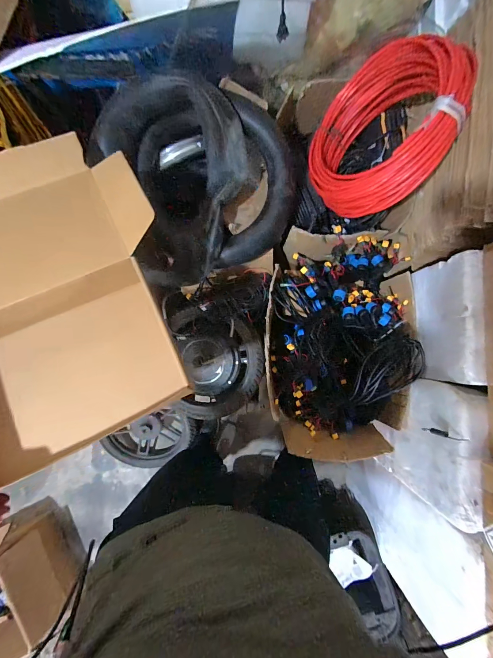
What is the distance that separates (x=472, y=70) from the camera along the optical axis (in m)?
0.576

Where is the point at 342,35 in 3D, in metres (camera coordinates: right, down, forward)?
(0.259, -0.793, 0.797)

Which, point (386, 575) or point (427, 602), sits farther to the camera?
point (386, 575)

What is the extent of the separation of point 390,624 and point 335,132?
1424mm

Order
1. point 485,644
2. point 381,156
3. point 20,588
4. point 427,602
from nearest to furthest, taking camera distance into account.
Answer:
point 485,644 < point 427,602 < point 381,156 < point 20,588

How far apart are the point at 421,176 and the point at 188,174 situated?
58.0 centimetres

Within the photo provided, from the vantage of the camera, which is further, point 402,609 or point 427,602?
point 402,609

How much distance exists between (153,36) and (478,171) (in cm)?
77.7

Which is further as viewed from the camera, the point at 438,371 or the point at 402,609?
the point at 402,609

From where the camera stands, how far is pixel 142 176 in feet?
2.500

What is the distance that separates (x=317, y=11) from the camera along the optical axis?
0.777m

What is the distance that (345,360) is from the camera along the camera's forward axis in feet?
2.805

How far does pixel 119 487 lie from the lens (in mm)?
1195

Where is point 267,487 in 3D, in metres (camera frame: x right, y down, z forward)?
(0.087, 0.639, 1.195)

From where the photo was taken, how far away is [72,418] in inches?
25.47

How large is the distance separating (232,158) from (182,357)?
568 mm

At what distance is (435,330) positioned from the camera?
702 mm

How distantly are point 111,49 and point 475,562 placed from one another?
1.345 metres

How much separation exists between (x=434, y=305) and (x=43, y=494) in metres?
1.491

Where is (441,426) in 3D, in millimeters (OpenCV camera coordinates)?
(423, 213, 642)

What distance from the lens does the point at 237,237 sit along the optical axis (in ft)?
2.617

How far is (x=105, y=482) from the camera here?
120.2 cm

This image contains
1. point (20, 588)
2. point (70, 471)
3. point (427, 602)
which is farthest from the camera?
point (70, 471)
